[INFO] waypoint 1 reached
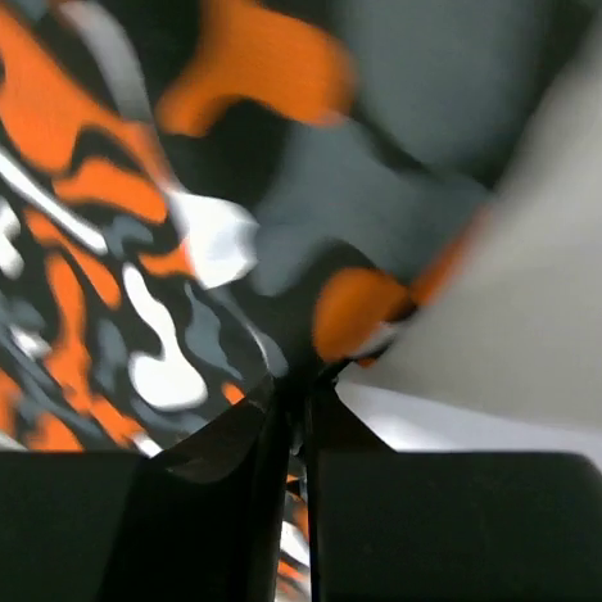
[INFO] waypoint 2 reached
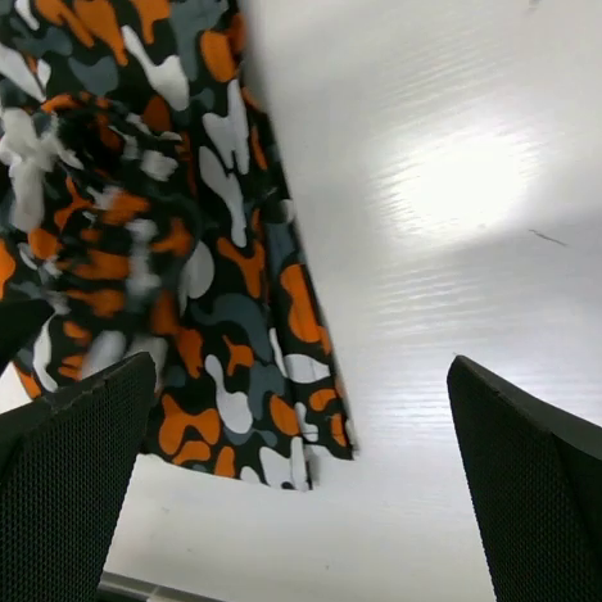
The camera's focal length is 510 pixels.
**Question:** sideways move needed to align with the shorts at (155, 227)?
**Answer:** 85 mm left.

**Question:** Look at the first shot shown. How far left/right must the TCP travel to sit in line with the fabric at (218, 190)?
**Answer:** 18 mm left.

